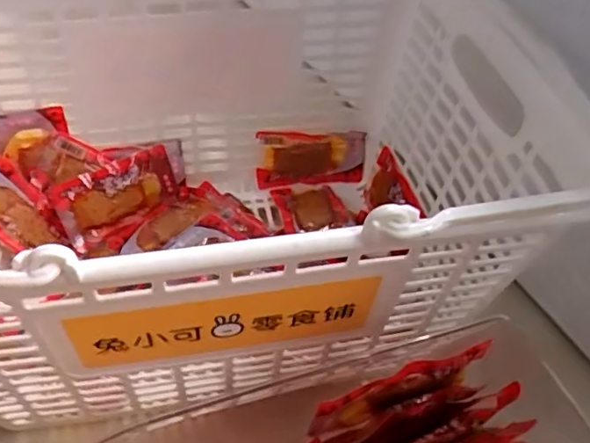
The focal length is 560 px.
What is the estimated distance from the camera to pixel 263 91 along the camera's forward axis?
1.709ft

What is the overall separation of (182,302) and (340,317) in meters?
0.10

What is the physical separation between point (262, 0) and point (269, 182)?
0.18 m

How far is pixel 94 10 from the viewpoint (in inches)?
17.33

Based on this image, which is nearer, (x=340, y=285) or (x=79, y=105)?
(x=340, y=285)

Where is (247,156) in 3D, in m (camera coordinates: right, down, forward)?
(-0.048, -0.065, 0.567)

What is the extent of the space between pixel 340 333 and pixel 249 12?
27.7 centimetres

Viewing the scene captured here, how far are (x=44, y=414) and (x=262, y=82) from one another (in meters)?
0.33

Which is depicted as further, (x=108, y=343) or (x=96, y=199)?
(x=96, y=199)

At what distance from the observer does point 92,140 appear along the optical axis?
524 millimetres

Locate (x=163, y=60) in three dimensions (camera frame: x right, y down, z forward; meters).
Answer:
(-0.113, -0.139, 0.480)

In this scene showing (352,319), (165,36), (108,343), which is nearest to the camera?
(108,343)

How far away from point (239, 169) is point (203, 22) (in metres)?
0.16

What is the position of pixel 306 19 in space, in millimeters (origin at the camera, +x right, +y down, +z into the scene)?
(10, -173, 484)

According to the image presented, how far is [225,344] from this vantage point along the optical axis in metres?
0.34

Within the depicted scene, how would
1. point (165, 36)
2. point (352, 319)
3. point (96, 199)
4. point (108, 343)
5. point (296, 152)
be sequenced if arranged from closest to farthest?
point (108, 343), point (352, 319), point (165, 36), point (96, 199), point (296, 152)

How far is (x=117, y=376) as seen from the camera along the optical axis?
13.91 inches

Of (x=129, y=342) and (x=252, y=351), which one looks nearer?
(x=129, y=342)

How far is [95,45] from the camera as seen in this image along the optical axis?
46.2 centimetres

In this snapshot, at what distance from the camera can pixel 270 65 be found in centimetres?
50.9

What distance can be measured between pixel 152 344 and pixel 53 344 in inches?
2.13

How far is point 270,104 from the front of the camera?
20.79 inches

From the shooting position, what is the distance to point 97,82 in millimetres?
486
